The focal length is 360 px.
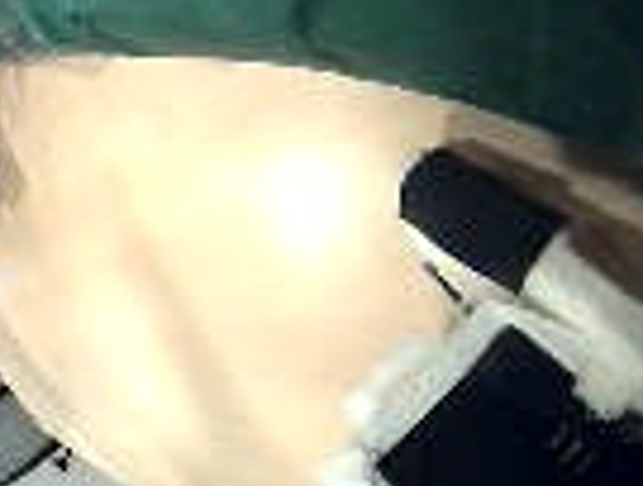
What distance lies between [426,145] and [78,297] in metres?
0.203

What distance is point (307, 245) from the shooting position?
0.105 metres

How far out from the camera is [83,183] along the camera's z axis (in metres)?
0.131

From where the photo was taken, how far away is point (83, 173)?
12.8cm

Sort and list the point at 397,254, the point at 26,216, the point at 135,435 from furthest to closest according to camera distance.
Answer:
1. the point at 135,435
2. the point at 26,216
3. the point at 397,254

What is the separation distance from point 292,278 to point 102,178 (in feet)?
0.281

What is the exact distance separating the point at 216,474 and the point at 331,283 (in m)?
0.208

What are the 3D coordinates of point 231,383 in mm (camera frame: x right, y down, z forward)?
(-39, 65, 156)

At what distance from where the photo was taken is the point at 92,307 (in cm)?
18.0

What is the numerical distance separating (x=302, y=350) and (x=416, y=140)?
80 millimetres

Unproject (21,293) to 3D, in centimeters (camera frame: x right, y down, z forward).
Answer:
(-24.3, 4.2, 23.3)

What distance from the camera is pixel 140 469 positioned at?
332 millimetres

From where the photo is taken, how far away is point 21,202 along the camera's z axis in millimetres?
162

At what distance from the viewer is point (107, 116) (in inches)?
4.29

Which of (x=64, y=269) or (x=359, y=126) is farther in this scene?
(x=64, y=269)

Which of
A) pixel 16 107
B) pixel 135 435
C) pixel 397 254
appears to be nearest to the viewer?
pixel 397 254

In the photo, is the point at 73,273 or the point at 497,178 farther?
the point at 73,273

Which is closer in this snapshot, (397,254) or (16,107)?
(397,254)

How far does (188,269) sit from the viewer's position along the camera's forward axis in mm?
130

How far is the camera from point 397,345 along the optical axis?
110 millimetres

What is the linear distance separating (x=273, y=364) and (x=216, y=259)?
0.156ft

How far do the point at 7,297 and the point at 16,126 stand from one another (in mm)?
231

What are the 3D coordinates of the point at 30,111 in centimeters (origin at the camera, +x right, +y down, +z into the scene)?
(-12.6, -6.1, 12.3)
